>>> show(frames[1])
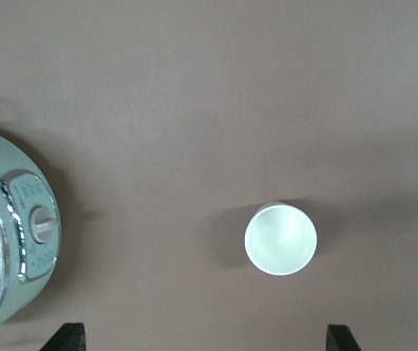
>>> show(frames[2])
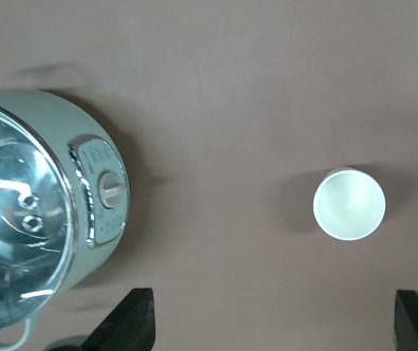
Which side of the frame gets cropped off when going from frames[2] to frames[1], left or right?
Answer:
left
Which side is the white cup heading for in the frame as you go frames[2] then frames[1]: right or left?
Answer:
left
